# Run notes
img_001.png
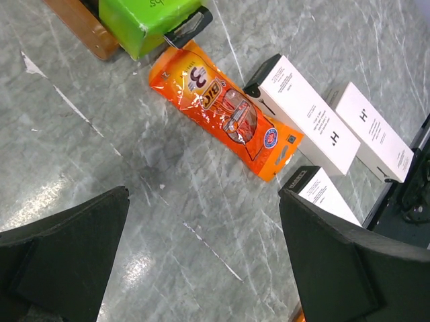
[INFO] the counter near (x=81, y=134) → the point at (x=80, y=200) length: 6.2 cm.
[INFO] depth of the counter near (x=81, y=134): 24.7 cm.
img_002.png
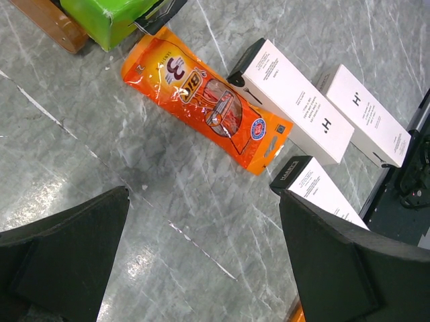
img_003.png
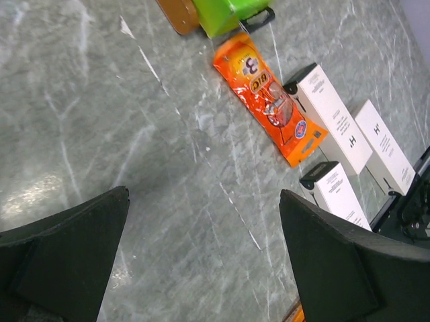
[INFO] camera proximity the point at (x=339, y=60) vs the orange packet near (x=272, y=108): The orange packet near (x=272, y=108).
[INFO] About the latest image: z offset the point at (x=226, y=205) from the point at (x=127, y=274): 5.9 cm.
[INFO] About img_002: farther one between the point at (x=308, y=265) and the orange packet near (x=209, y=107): The orange packet near (x=209, y=107).
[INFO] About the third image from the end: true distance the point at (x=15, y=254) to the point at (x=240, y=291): 28.1 cm.
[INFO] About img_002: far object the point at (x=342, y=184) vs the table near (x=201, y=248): The point at (x=342, y=184).
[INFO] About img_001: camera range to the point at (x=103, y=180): 25.3 cm.
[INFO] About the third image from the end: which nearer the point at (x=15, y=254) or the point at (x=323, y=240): The point at (x=15, y=254).
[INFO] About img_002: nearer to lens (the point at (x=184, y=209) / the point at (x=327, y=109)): The point at (x=184, y=209).
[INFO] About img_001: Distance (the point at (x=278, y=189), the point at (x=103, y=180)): 20.6 cm.
